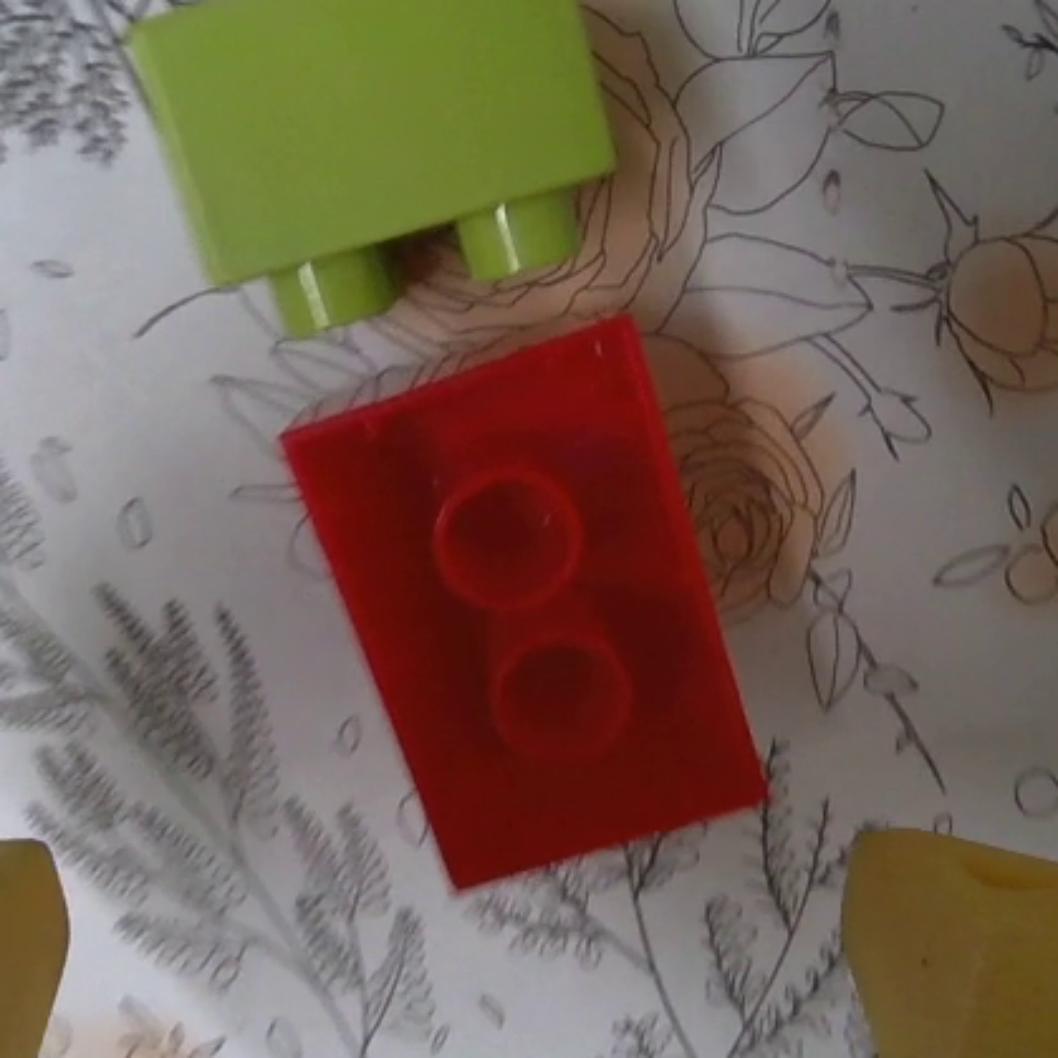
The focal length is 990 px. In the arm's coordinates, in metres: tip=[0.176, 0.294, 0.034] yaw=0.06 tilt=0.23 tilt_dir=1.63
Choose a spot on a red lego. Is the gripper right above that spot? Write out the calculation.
Red lego: pixel (501, 518)
Where the gripper would land: (456, 871)
Gap right in the picture: about 0.005 m
Gap up in the picture: about 0.034 m
Picture right, in the arm's axes = (cos(yaw), sin(yaw)) = (cos(0.06), sin(0.06)) = (0.998, 0.060)
Picture up, in the arm's axes = (-sin(yaw), cos(yaw)) = (-0.060, 0.998)
Move = gap right * picture right + gap up * picture up = 0.005 * (0.998, 0.060) + 0.034 * (-0.060, 0.998) = (0.003, 0.034) m
Target = tip + move = (0.176, 0.294) + (0.003, 0.034) = (0.179, 0.328) m
Length of the move = sqrt(0.003^2 + 0.034^2) = 0.034 m
Lined up (within 0.02 m)? 0.034 >= 0.02, so no
